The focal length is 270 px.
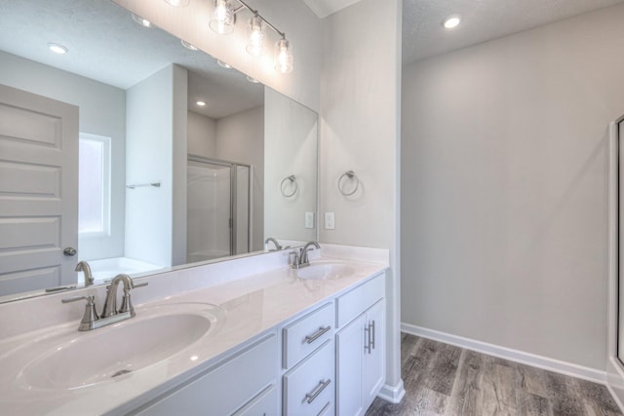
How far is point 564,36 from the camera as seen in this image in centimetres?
196

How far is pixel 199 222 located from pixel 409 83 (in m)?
2.33

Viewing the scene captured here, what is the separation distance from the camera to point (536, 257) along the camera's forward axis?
2.04 metres

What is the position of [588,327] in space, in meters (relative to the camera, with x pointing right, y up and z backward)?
(1.93, -0.84, -1.88)

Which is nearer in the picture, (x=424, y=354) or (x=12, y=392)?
(x=12, y=392)

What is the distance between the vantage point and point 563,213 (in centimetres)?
195

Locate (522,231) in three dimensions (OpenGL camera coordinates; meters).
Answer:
(1.64, -0.18, -2.09)

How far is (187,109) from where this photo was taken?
1260 mm

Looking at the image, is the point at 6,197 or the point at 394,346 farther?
the point at 394,346

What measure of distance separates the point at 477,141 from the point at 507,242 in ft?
2.81

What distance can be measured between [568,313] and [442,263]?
0.87 m

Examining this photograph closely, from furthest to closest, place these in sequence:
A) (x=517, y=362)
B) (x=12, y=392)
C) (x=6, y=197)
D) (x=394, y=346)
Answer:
(x=517, y=362)
(x=394, y=346)
(x=6, y=197)
(x=12, y=392)

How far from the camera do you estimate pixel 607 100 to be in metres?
1.83

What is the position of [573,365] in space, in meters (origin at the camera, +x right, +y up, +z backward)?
(1.86, -1.12, -1.91)

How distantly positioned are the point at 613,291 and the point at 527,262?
460 millimetres

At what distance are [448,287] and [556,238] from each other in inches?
33.9

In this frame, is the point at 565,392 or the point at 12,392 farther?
the point at 565,392

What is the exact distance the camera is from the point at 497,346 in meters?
2.18

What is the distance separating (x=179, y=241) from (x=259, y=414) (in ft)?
2.50

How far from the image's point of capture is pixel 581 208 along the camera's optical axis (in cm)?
190

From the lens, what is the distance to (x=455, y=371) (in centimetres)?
197

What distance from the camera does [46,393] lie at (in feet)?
1.73

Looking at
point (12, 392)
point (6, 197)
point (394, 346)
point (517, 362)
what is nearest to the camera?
point (12, 392)
